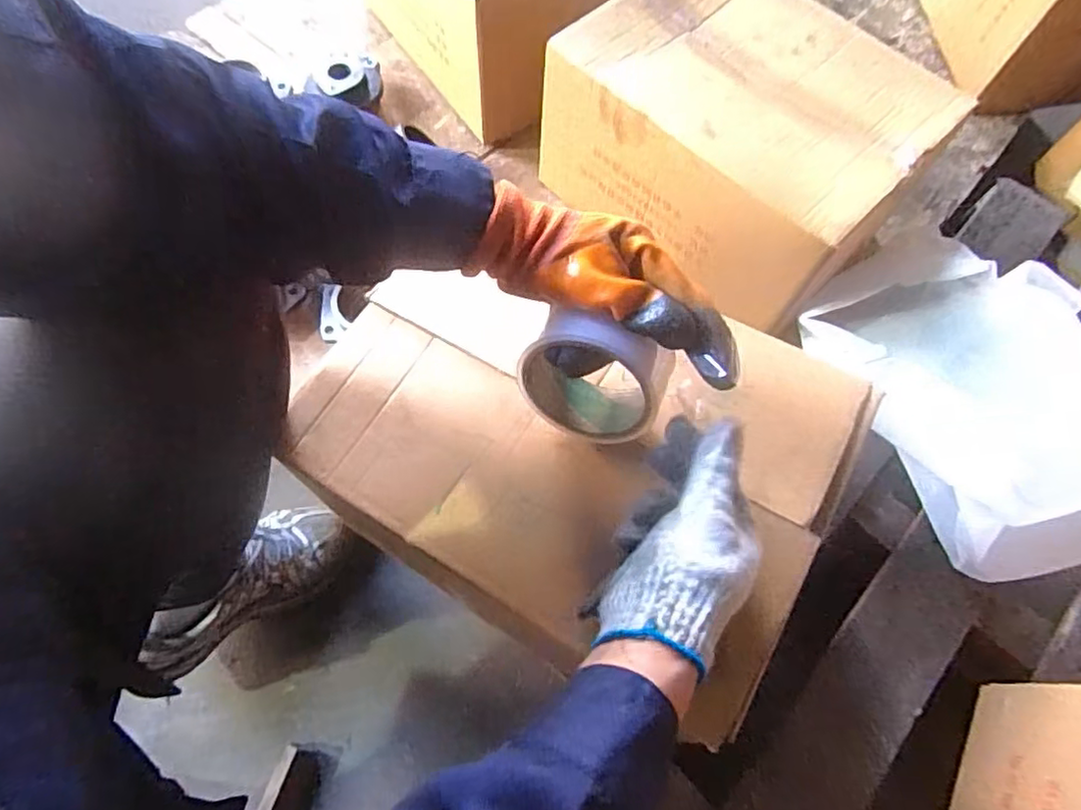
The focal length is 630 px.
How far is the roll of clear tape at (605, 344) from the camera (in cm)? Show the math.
Endpoints: (528, 346), (658, 409)
Actual span ≈ 9.2 cm
Apparent span = √((658 - 528)² + (409 - 346)²) = 144 px
Distance = focal length × actual span / apparent span = 630 × 9.2 / 144 = 40.2 cm
